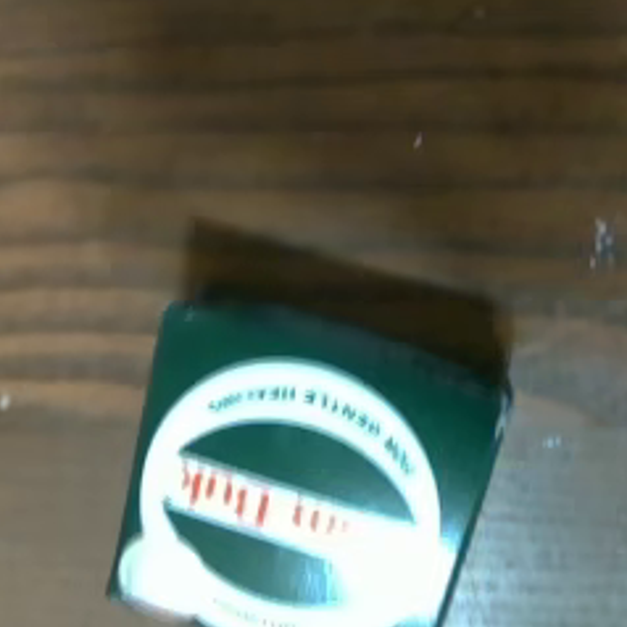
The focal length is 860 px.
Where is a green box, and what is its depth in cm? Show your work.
Position in the image: (312, 491)
Edges: (140, 436), (465, 545)
Apparent span = sqrt((465 - 140)^2 + (545 - 436)^2) = 343 px
Physical span: about 6.2 cm
Distance = focal length * physical span / apparent span = 860 * 6.2 / 343 = 15.5 cm
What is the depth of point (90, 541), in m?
0.197
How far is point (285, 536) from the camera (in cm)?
15.7
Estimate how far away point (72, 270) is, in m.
0.186
